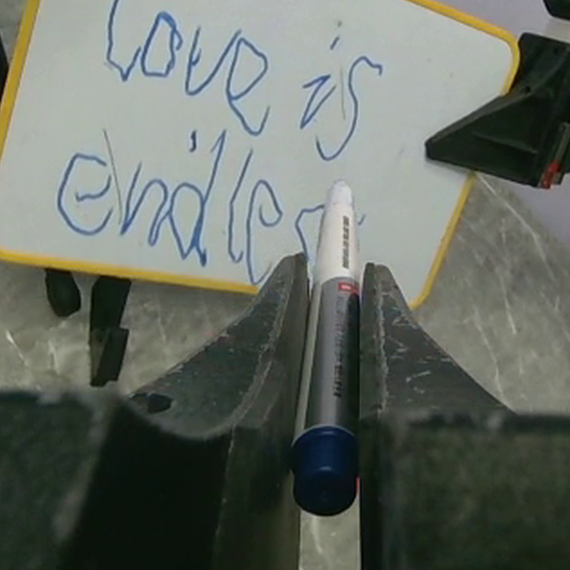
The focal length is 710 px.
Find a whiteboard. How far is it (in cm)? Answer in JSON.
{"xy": [207, 71], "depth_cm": 39.1}
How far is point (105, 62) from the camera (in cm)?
36.5
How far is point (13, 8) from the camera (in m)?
0.607
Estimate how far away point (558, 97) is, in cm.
47.9
